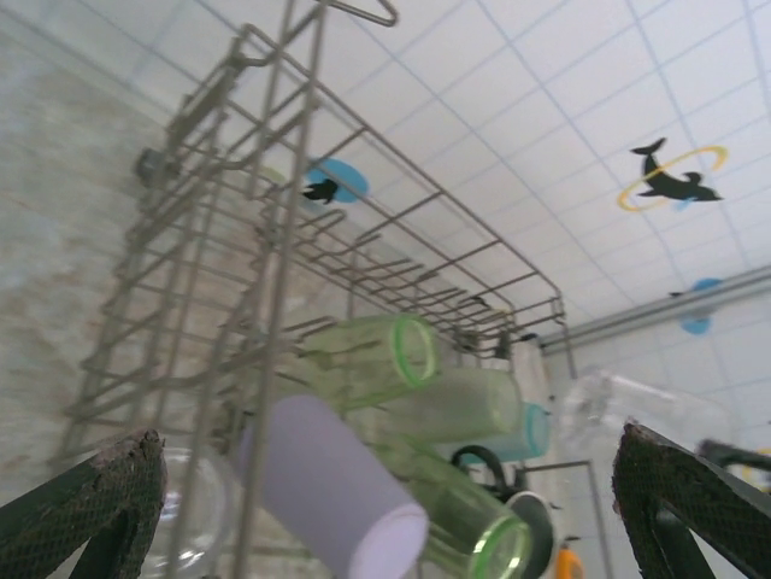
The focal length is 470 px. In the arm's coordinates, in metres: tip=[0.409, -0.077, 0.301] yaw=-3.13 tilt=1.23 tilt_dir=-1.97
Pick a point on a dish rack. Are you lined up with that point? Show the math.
Dish rack: pixel (229, 244)
Going straight down, the gripper lands at: (2, 541)
Offset right in the image ≈ 0.086 m
Offset up in the image ≈ 0.252 m
Image right, in the arm's axes = (cos(yaw), sin(yaw)) = (cos(-3.13), sin(-3.13)) = (-1.000, -0.012)
Image up, in the arm's axes = (-sin(yaw), cos(yaw)) = (0.012, -1.000)
Move = offset right · image right + offset up · image up = 0.086 · (-1.000, -0.012) + 0.252 · (0.012, -1.000) = (-0.083, -0.253) m
Goal = tip + move = (0.409, -0.077) + (-0.083, -0.253) = (0.326, -0.330) m
Distance to move = √((-0.083)² + (-0.253)²) = 0.266 m
Lined up (within 0.02 m)? 0.266 ≥ 0.02, so no
